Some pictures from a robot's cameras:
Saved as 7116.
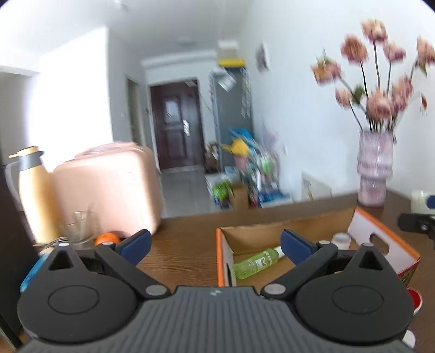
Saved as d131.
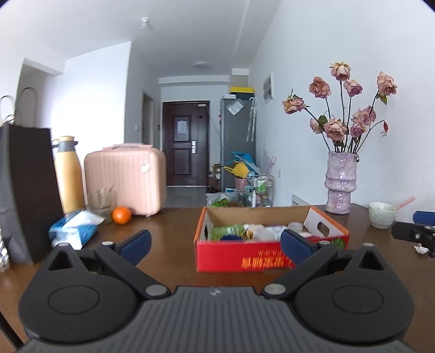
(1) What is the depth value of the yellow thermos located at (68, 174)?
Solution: 63 centimetres
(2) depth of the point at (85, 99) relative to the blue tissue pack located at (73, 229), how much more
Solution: 212 centimetres
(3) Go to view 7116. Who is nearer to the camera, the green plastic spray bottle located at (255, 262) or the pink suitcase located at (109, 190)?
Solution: the green plastic spray bottle
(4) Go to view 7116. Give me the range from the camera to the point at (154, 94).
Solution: 434 centimetres
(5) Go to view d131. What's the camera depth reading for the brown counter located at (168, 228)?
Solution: 59 centimetres
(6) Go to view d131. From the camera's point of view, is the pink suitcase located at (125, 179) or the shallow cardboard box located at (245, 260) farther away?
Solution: the pink suitcase
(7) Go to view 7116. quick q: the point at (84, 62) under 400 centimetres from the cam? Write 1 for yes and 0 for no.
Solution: 1
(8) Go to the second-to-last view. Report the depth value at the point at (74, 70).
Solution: 207 centimetres
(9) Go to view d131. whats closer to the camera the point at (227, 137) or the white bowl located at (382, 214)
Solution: the white bowl located at (382, 214)
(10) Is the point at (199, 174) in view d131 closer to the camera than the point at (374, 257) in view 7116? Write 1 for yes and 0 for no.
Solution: 0
